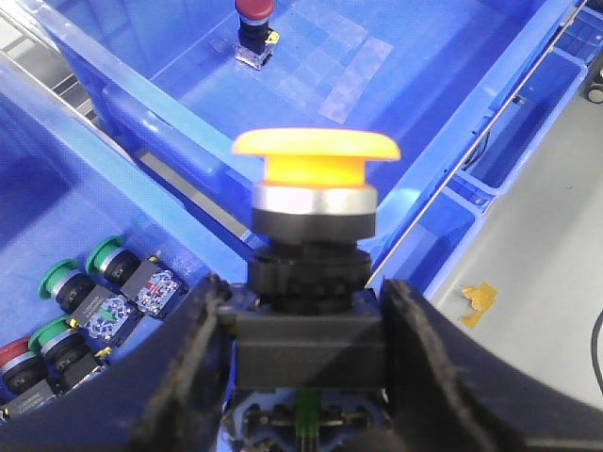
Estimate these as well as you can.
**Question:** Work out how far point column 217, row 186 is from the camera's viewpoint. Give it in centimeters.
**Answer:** Approximately 31 cm.

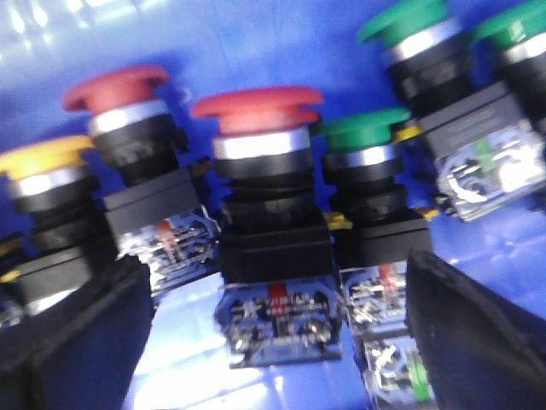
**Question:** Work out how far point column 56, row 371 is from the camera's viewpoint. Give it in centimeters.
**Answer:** Approximately 7 cm.

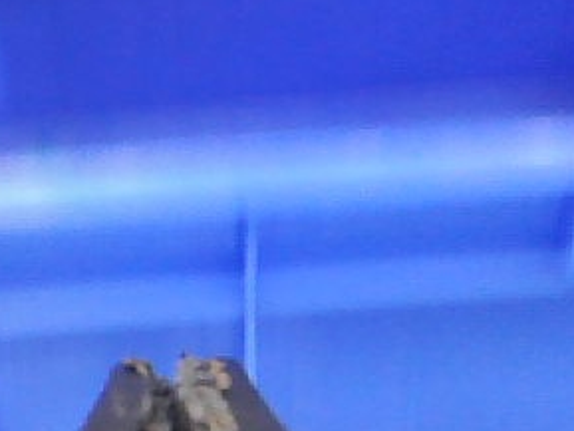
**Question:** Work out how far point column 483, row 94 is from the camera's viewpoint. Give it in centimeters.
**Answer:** Approximately 55 cm.

